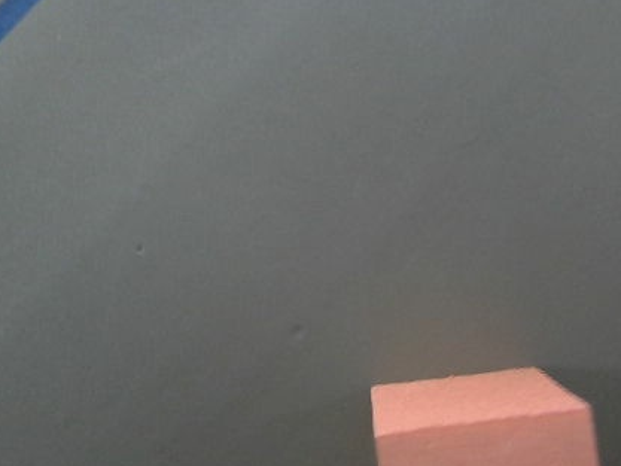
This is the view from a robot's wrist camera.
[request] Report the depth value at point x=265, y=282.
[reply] 9.8 in.
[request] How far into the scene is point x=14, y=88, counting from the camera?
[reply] 10.1 in.
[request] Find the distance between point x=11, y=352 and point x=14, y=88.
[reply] 3.7 in.
